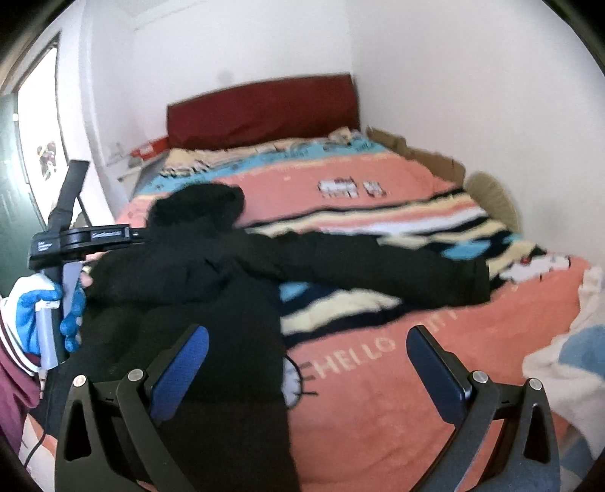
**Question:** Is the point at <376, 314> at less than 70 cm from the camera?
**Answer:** yep

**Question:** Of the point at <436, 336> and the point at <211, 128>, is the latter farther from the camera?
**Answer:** yep

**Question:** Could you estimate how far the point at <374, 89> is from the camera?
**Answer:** Maybe 114.5 cm.

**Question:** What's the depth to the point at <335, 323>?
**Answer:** Depth: 31.5 cm.

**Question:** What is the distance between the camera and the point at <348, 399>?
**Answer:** 21.3 cm or so.

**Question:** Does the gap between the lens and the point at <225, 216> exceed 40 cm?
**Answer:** yep

